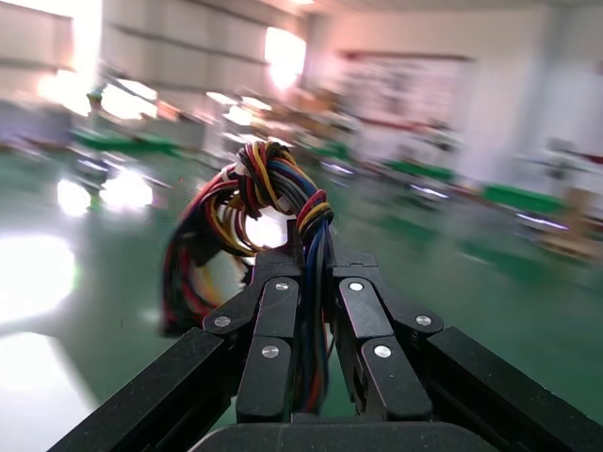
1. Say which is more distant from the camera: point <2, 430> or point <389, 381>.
point <2, 430>
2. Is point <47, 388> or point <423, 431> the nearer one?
point <423, 431>
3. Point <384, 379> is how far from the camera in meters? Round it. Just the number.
0.08
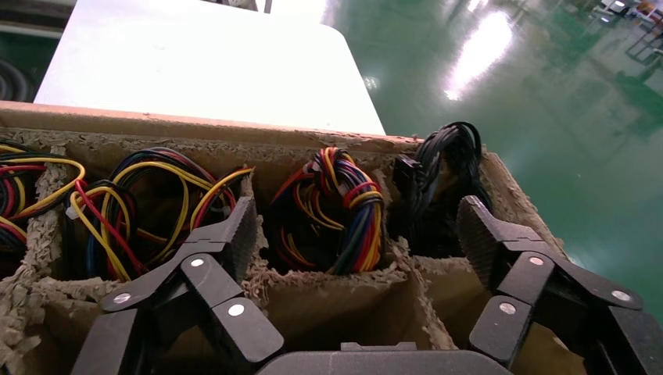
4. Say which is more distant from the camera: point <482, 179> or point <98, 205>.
point <482, 179>
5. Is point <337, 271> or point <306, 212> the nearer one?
point <337, 271>
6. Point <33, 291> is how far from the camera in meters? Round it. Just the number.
0.13
